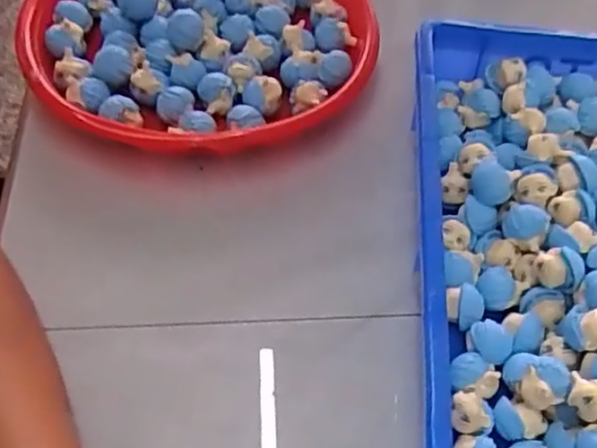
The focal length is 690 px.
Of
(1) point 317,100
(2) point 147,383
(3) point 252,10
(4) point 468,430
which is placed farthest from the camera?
(3) point 252,10

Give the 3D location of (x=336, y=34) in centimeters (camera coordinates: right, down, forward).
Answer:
(3.0, -14.2, 54.5)

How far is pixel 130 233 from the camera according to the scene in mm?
464

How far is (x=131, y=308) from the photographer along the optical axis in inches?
16.61

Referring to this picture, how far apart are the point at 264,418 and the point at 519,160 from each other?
0.754 feet

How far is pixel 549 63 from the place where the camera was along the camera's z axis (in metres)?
0.499

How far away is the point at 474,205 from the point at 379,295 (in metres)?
0.084

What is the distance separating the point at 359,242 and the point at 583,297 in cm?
14.6

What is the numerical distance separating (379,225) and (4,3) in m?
1.574

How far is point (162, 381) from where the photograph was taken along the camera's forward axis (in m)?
0.397

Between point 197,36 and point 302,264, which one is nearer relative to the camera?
point 302,264

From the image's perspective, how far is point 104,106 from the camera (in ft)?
1.614

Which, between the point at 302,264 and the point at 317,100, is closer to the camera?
the point at 302,264

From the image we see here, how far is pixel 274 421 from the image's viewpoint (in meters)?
0.373

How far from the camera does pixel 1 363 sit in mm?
330

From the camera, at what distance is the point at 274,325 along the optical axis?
41.5 centimetres

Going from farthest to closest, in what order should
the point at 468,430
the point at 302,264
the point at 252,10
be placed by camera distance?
the point at 252,10 > the point at 302,264 > the point at 468,430

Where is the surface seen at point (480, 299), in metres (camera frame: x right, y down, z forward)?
(0.108, 0.045, 0.397)

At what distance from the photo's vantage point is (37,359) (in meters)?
0.342

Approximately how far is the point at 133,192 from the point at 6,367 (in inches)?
7.22

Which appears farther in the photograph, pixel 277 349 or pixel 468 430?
pixel 277 349

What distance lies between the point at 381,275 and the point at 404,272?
0.015m

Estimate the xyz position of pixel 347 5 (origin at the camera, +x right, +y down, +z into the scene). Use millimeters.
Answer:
(40, -168, 561)
